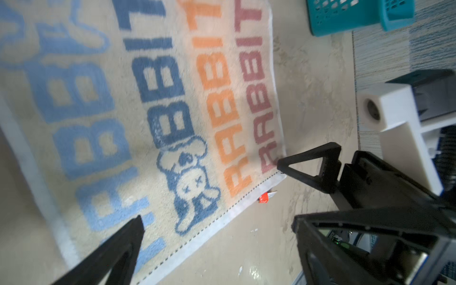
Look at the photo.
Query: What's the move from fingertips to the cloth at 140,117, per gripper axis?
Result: left: 0.067 m, up: 0.040 m and forward: 0.071 m
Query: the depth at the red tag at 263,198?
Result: roughly 0.237 m
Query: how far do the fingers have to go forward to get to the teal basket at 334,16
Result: roughly 0.259 m
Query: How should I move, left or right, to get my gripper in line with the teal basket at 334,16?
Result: right
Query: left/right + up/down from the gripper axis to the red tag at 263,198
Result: right: 0.068 m and down: 0.094 m
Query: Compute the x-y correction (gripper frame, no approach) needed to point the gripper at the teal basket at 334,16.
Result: right: 0.198 m and up: 0.138 m
